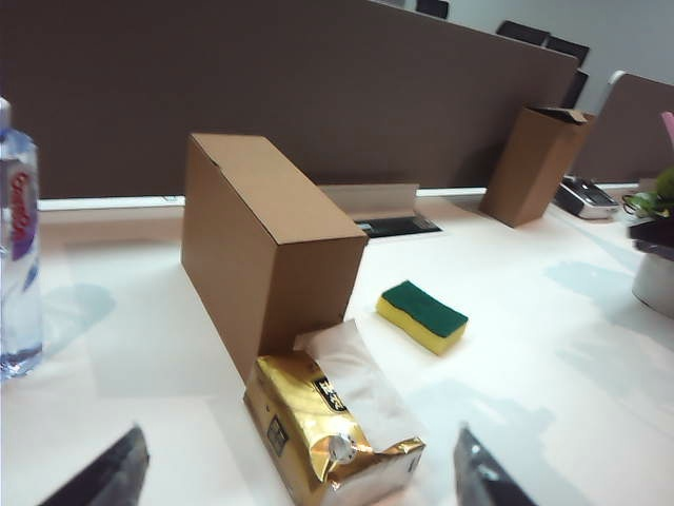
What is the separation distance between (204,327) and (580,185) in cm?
114.9

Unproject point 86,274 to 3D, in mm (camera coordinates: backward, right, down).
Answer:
(-550, -297, 23)

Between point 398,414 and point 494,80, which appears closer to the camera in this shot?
point 398,414

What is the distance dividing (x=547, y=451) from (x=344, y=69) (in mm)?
593

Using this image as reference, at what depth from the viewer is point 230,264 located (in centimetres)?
46.8

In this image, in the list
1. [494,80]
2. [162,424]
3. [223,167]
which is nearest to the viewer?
[162,424]

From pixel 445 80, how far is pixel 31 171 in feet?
2.383

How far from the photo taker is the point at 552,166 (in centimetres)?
100.6

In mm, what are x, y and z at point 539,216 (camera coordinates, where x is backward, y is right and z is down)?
(-1133, 457, -89)

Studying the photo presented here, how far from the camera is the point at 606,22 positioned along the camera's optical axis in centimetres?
372.4

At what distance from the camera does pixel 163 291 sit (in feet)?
1.834

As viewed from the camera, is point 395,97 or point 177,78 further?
point 395,97

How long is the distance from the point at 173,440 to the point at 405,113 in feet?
2.223

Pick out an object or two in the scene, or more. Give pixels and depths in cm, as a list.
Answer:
- sponge (423,314): 60.9 cm
- box (264,242): 39.5 cm
- bottle (19,242): 35.3 cm
- tissue pack (328,432): 37.1 cm

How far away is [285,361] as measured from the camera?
42.8 cm

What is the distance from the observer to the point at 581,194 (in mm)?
1255

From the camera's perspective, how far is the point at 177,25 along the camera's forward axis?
0.589 meters

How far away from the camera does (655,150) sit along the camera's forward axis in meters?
1.589
